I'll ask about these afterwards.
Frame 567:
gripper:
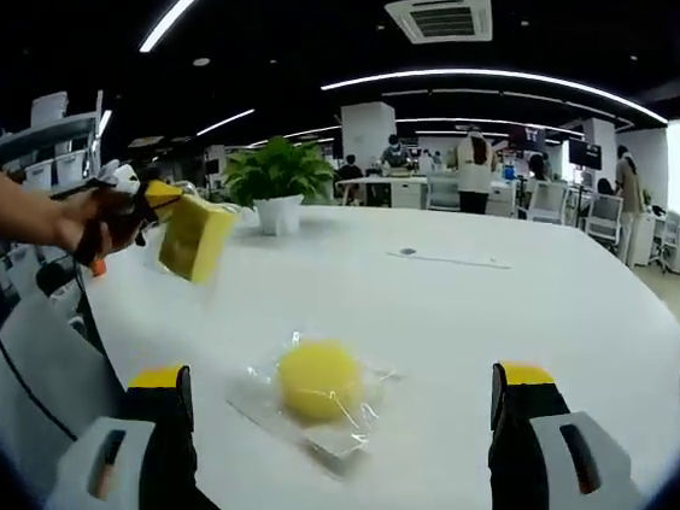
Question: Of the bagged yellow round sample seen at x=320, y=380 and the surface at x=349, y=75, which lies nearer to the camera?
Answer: The bagged yellow round sample seen at x=320, y=380

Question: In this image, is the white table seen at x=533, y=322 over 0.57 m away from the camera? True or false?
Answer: False

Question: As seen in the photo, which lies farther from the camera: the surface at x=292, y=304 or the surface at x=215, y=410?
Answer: The surface at x=292, y=304

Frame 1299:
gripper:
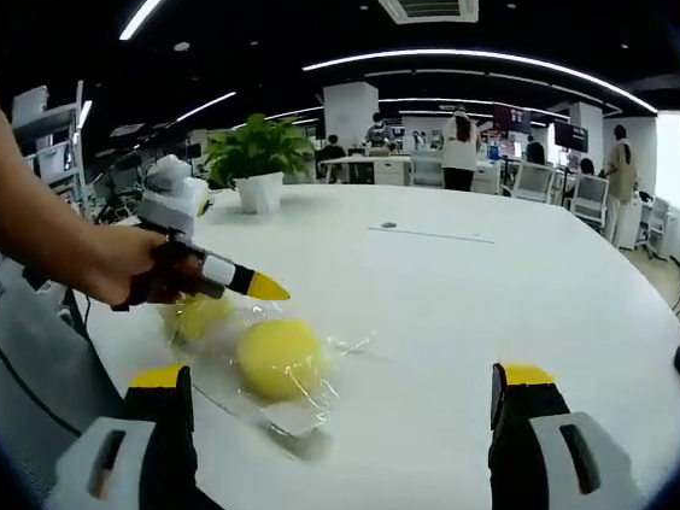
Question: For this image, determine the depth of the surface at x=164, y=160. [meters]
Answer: 0.194 m

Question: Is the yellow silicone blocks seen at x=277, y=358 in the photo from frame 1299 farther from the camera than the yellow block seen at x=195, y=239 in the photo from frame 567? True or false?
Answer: False

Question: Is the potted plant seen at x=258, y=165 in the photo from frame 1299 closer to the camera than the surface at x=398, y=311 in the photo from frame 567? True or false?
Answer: False

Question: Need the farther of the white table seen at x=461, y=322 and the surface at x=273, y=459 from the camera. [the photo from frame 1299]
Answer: The white table seen at x=461, y=322

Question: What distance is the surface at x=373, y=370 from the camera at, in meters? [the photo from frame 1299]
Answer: 0.223 m

